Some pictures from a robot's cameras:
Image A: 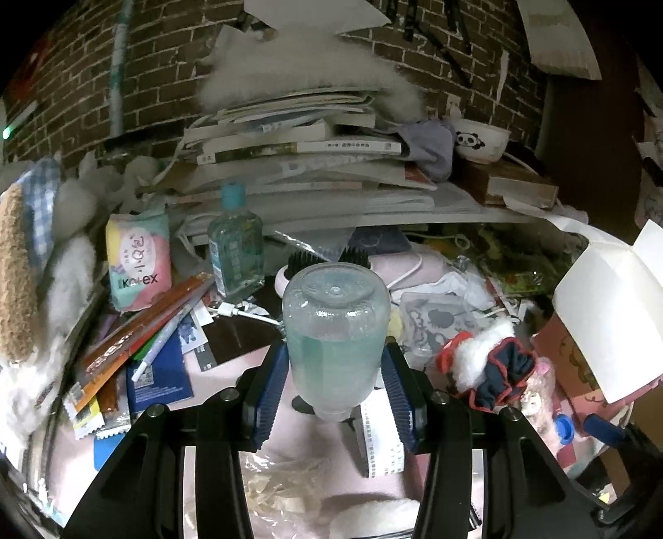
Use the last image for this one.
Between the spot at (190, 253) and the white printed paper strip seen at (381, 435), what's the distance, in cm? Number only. 25.2
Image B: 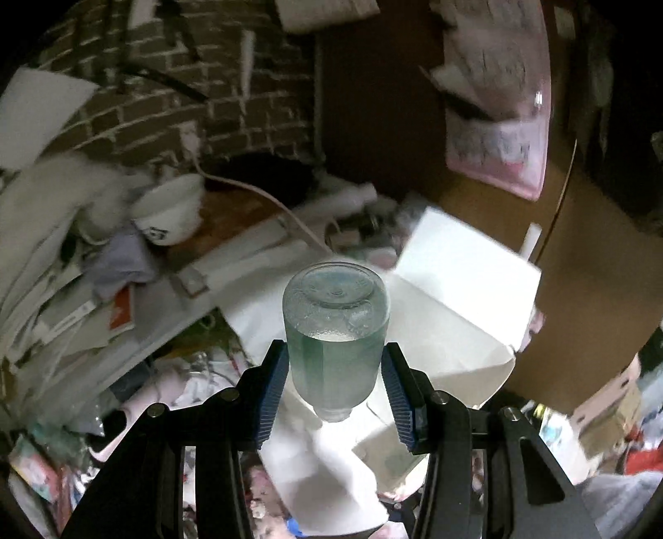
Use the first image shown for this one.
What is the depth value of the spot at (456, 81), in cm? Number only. 42.9
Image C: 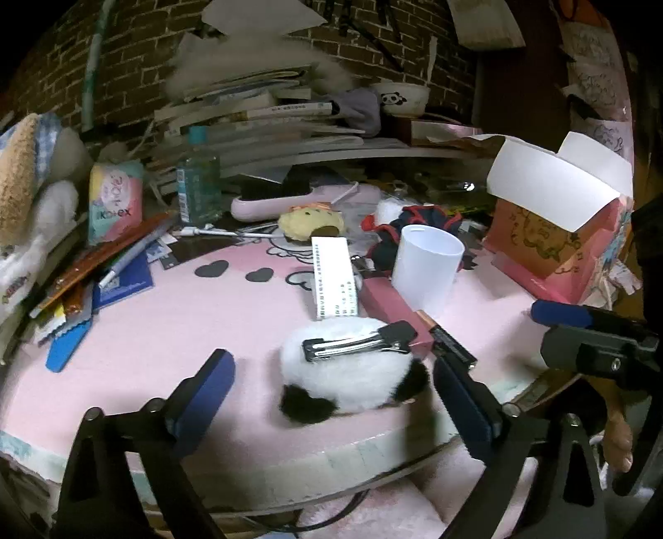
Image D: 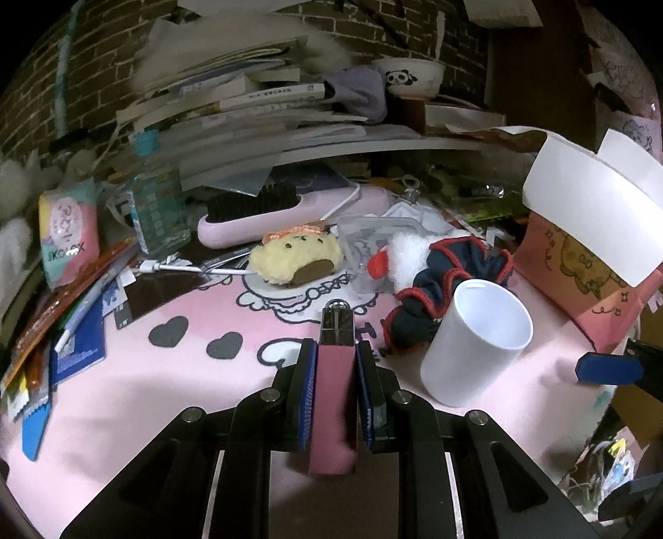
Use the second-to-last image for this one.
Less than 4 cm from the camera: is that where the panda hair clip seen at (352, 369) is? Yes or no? No
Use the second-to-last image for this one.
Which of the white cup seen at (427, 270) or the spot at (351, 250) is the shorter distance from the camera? white cup seen at (427, 270)
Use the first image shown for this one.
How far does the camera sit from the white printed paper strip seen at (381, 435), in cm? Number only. 13.5
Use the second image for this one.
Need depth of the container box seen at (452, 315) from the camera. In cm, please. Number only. 21.2
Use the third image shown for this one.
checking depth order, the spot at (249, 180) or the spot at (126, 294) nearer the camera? spot at (126, 294)
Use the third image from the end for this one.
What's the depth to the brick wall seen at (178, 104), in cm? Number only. 36.9
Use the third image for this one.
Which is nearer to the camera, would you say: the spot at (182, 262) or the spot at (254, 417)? spot at (254, 417)
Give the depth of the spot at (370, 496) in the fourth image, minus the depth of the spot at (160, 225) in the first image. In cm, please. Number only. -12.7
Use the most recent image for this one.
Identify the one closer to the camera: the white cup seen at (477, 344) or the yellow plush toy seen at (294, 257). white cup
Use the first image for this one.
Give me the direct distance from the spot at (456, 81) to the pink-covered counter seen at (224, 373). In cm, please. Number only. 74.3
